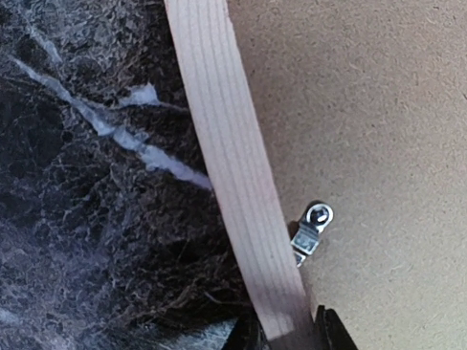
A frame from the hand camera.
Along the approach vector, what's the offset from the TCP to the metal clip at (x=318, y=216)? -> That'd be 2.4 cm.
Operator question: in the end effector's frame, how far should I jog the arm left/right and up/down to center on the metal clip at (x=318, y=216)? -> Shift 0.9 cm to the right and 2.5 cm up.
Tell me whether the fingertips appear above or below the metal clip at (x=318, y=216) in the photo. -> In the photo, the fingertips are below the metal clip at (x=318, y=216).
